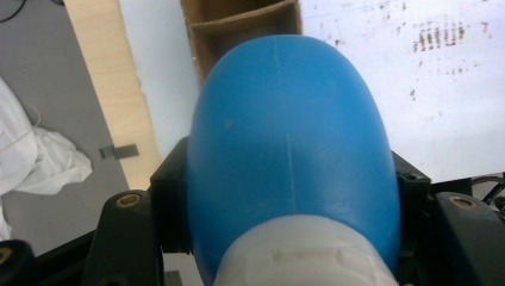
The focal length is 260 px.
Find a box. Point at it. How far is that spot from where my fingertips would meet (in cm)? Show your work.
Where the fingertips would meet: pixel (274, 160), depth ≈ 11.4 cm
Box: pixel (225, 22), depth ≈ 22.3 cm
Forward = object depth − fingertip depth = 22.3 − 11.4 = 10.9 cm
Right of the fingertips ≈ -3.3 cm
Down from the fingertips ≈ -11.3 cm
Distance = √(forward² + right² + down²) = √(10.9² + (-3.3)² + (-11.3)²) = 16.0 cm
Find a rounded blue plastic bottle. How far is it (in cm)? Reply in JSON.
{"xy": [290, 151], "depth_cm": 6.7}
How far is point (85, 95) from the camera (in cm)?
109.3
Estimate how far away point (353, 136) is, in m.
0.07
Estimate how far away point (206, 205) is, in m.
0.07
